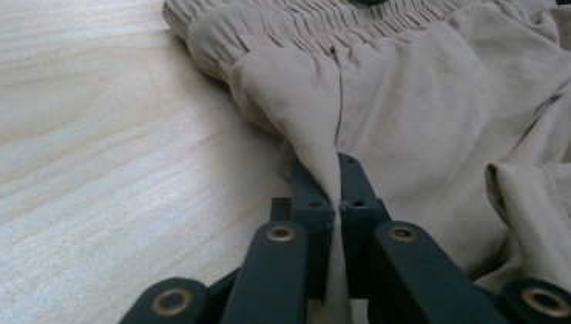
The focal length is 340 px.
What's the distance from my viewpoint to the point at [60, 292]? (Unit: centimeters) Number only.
7.9
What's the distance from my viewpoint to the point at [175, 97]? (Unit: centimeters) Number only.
11.6
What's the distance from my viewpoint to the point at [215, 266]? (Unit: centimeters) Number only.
9.5
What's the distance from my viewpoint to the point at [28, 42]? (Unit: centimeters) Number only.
10.3
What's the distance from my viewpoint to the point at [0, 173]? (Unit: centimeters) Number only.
8.5
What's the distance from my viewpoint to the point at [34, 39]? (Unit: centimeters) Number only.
10.4
